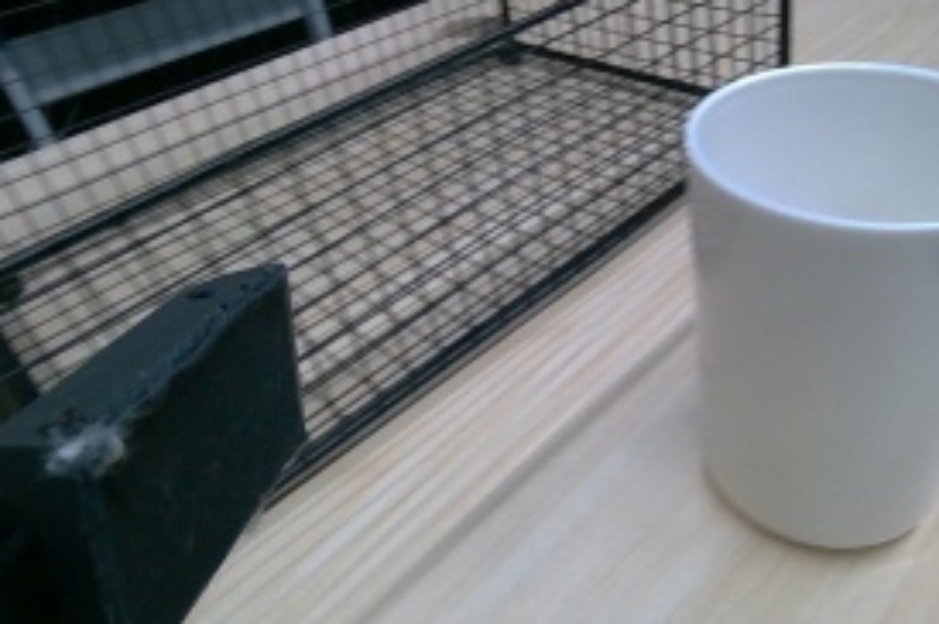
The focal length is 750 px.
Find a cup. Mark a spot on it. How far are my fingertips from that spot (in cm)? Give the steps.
Where the fingertips would meet: at (642, 293), depth ≈ 11.4 cm
Cup: at (872, 296), depth ≈ 13.2 cm
Forward = object depth − fingertip depth = 13.2 − 11.4 = 1.8 cm
Right of the fingertips ≈ 4.3 cm
Down from the fingertips ≈ 0.2 cm
Straight-line distance = √(forward² + right² + down²) = √(1.8² + 4.3² + 0.2²) = 4.7 cm
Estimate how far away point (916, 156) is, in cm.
18.3
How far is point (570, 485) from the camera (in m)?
0.211
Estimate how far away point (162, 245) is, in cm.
33.7
